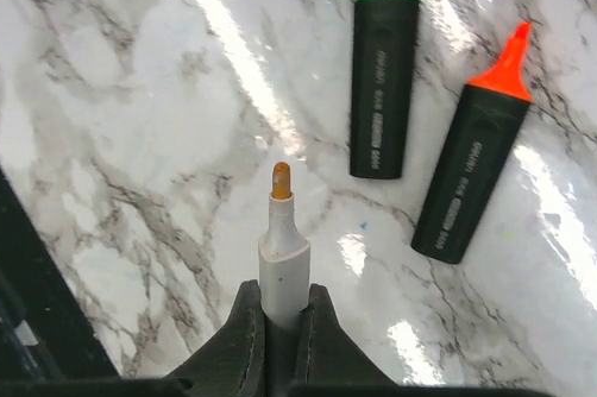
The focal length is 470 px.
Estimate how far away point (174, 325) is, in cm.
26.4
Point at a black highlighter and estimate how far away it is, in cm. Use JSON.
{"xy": [495, 100], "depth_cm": 18.0}
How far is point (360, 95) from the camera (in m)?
0.197
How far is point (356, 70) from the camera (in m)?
0.196
